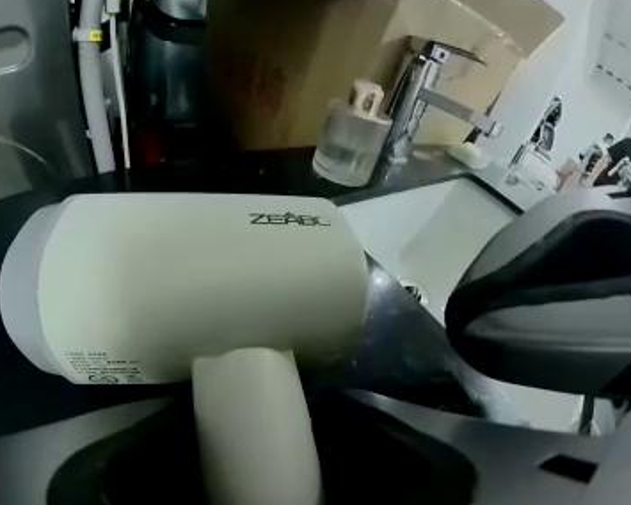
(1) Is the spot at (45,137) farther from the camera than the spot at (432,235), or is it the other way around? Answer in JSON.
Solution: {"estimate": "spot at (432,235)"}
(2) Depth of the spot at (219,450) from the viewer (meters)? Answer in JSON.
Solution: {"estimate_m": 0.057}
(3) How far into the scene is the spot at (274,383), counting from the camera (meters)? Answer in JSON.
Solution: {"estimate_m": 0.072}
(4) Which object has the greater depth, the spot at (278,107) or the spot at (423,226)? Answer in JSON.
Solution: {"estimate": "spot at (423,226)"}
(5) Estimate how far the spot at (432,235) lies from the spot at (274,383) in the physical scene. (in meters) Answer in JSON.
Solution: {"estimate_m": 0.479}
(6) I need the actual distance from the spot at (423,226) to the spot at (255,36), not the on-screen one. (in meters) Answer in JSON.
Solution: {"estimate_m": 0.463}
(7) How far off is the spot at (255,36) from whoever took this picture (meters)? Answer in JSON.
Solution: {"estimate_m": 0.400}
